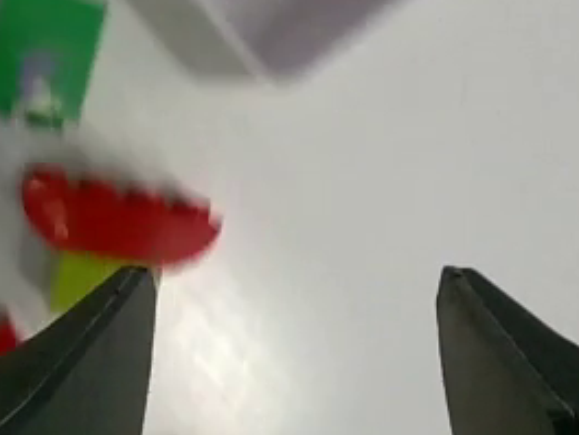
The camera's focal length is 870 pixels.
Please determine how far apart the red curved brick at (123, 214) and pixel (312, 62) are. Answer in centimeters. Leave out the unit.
7.8
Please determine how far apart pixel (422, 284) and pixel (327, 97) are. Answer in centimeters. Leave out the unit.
8.4
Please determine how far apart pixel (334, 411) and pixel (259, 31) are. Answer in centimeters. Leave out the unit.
14.6
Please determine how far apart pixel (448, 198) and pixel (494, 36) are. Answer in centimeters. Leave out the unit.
6.9
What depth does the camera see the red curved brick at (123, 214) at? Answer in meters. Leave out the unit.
0.271
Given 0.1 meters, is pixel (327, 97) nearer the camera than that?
No
